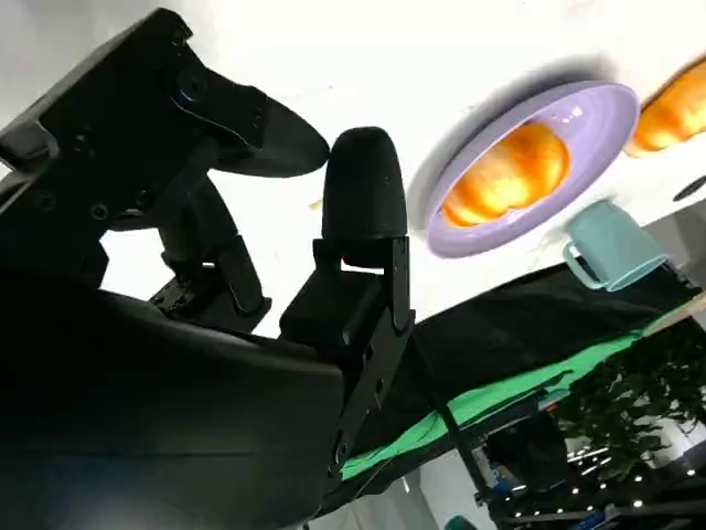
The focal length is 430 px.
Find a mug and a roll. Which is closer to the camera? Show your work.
Mug: at (613, 250), depth ≈ 50.8 cm
Roll: at (507, 172), depth ≈ 30.6 cm
Compare the depths: 30.6 < 50.8
Answer: roll
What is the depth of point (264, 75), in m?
0.201
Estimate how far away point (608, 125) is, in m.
0.353
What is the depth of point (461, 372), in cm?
94.4
